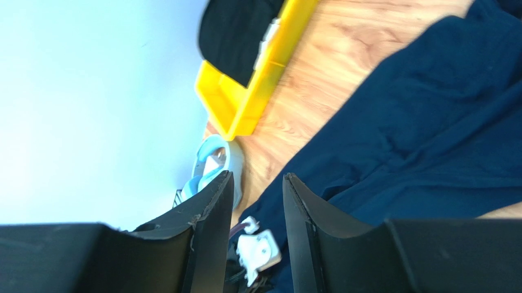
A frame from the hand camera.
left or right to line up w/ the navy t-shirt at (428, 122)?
Right, I think.
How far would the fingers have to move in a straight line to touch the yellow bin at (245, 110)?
My estimate: 39cm.
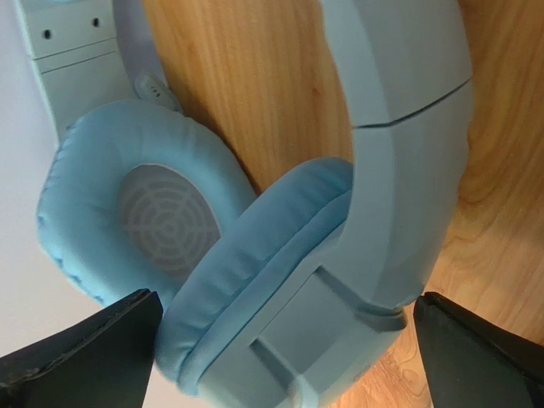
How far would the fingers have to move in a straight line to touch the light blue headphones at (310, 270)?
My estimate: 4cm.
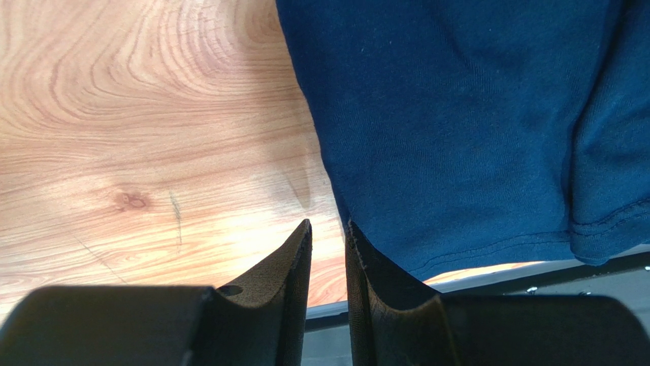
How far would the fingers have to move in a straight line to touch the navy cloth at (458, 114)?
My estimate: 7cm.
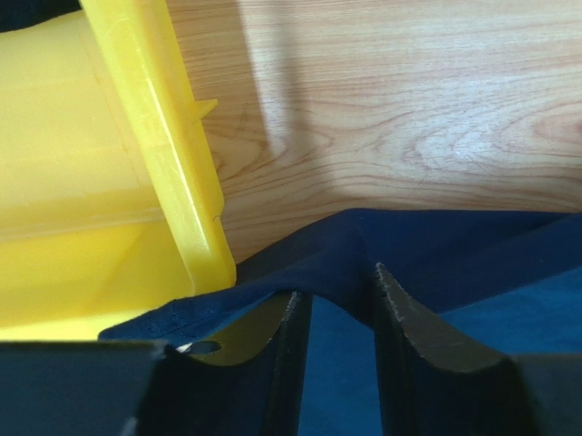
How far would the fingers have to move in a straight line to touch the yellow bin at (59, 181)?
My estimate: 13cm.
